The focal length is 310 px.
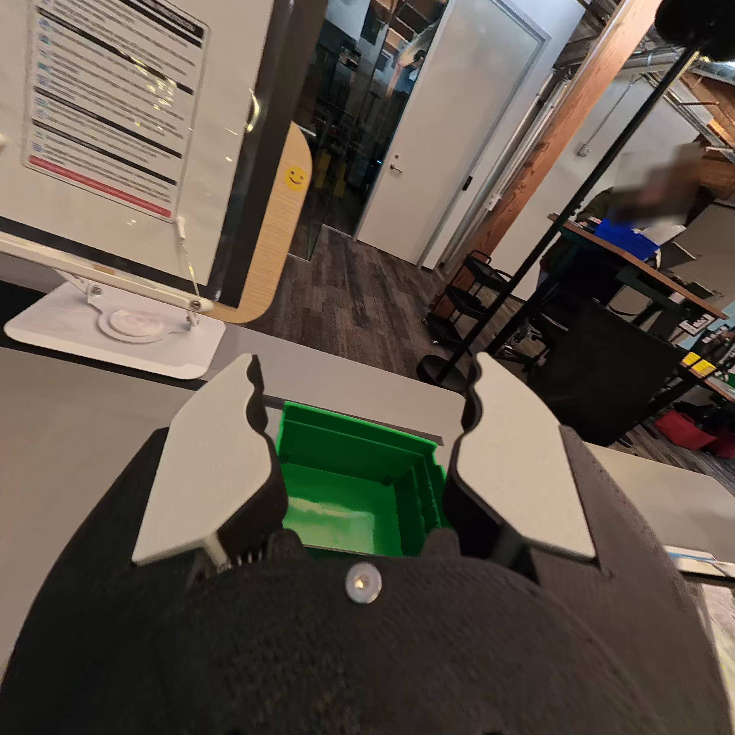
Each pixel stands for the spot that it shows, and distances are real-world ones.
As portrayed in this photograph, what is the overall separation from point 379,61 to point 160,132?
153.15 inches

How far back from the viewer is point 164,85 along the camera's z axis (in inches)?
11.44

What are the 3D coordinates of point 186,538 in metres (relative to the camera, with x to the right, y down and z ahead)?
(-0.035, 0.033, 0.060)

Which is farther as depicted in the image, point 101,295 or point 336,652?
point 101,295

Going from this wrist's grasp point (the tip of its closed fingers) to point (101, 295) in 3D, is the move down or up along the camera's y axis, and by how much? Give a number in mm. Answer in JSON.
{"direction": "up", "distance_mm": 104}

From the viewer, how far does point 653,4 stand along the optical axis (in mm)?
1875

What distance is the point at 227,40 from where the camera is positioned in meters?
0.287

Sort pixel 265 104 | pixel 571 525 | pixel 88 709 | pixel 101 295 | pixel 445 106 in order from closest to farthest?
pixel 88 709, pixel 571 525, pixel 265 104, pixel 101 295, pixel 445 106

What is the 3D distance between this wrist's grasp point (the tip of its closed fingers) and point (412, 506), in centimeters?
33.1

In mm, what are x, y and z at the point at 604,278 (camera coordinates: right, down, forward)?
(1866, -705, 2431)

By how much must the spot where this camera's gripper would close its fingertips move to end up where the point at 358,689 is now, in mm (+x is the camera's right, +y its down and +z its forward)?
(0, 48, -105)

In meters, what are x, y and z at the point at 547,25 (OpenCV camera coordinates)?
(1.659, -3.150, 2.839)

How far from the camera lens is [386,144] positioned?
136.48 inches

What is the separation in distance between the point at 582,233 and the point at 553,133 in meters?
0.964

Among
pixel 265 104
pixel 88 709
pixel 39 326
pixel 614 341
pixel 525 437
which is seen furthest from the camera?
pixel 614 341

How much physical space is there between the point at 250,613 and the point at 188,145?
40.6 centimetres

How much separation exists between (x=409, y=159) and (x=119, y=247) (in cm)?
389.3

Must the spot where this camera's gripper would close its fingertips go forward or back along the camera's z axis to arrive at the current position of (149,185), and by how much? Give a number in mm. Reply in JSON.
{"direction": "forward", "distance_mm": 171}

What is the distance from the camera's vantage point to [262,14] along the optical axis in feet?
0.933

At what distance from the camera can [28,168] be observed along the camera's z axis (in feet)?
0.952

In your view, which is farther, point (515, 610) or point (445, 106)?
point (445, 106)

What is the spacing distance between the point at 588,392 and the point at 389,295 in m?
2.097

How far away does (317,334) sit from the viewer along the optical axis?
197.5cm

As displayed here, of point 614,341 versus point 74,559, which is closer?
point 74,559

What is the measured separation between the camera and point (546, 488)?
0.069m

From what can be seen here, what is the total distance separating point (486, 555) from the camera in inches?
2.69

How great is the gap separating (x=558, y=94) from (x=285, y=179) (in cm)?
482.8
